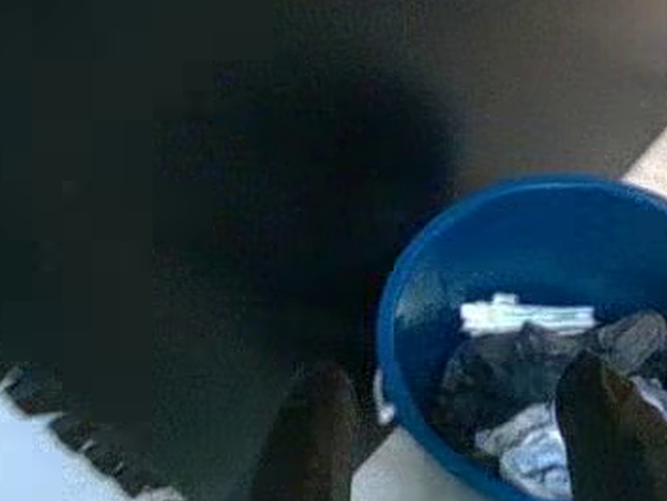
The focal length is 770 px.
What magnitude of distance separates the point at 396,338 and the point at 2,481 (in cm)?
31.5

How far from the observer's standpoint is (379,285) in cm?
61.0

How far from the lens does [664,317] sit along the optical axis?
0.620m

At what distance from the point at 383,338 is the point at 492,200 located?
0.154 metres

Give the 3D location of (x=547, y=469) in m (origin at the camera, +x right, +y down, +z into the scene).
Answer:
(0.158, 0.162, 0.554)

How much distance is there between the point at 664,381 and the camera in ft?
1.999

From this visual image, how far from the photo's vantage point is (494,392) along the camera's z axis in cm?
65.1

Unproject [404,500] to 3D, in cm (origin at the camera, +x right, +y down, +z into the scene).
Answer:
(6.8, 23.9, 72.9)

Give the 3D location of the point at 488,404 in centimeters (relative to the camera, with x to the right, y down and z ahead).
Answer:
(13.4, 13.2, 65.3)

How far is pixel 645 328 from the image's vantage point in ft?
1.924

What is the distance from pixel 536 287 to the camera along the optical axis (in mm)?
709

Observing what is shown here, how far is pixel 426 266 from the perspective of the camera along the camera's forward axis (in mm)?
607

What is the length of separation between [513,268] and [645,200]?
0.139 metres

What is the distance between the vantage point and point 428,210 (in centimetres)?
60.1

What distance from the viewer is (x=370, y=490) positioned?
2.422ft
